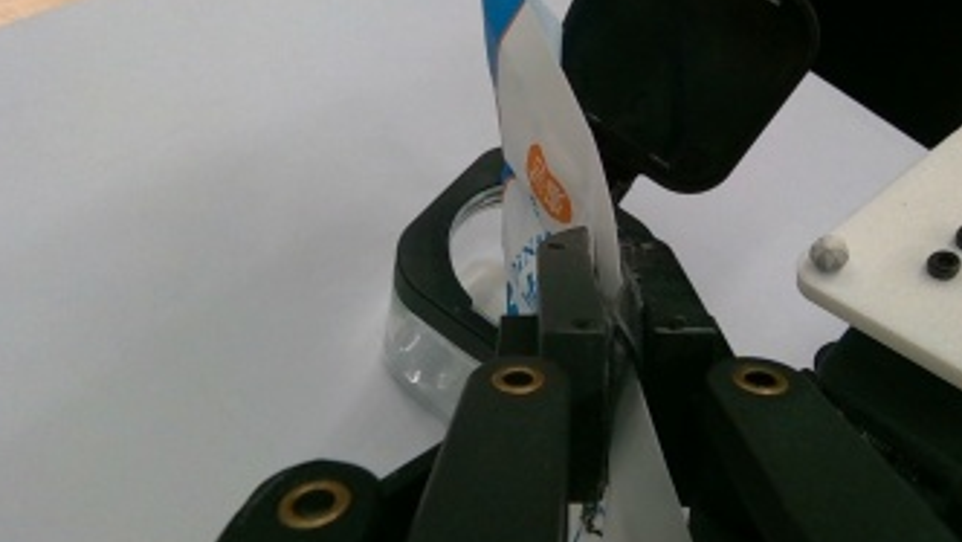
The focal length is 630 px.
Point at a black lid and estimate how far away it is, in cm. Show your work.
Pixel: (688, 42)
Endpoints: (572, 4), (765, 120)
Apparent size = sqrt((765 - 572)^2 + (120 - 4)^2) = 225 px
Physical size: about 7.3 cm
Depth = focal length * physical size / apparent size = 630 * 7.3 / 225 = 20.4 cm
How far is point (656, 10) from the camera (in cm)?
19.4
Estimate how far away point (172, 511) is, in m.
0.209
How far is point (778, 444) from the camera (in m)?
0.064
